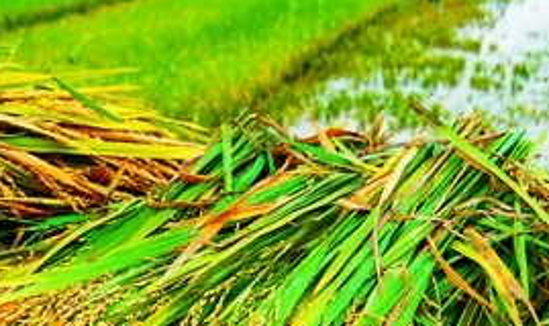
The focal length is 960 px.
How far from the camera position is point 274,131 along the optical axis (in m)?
1.90

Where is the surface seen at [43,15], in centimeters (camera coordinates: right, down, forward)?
(-341, -217, 1448)

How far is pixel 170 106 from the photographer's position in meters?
7.97

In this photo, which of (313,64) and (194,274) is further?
(313,64)

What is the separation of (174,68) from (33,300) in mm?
7968

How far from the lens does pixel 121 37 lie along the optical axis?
11834 millimetres

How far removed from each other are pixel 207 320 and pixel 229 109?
6.85m

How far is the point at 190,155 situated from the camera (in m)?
2.09

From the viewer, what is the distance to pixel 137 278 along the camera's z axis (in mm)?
1615

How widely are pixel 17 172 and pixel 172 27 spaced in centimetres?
1076

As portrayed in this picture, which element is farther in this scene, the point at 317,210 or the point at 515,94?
the point at 515,94

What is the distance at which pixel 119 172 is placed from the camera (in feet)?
6.61

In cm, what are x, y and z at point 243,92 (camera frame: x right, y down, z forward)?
(-28, -64, 891)

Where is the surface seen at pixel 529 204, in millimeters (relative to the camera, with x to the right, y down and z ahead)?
(419, 69, 1573)

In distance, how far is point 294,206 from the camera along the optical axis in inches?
65.4

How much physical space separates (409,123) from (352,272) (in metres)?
6.73

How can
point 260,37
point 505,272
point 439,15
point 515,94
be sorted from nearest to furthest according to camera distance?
point 505,272 → point 515,94 → point 260,37 → point 439,15

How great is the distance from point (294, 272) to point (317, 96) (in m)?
8.15

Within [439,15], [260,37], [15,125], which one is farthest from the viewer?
[439,15]

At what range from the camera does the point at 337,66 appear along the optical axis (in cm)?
1126

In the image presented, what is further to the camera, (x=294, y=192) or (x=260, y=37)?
(x=260, y=37)

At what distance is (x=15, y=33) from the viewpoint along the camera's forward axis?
12.9 m

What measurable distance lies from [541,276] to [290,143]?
21.4 inches
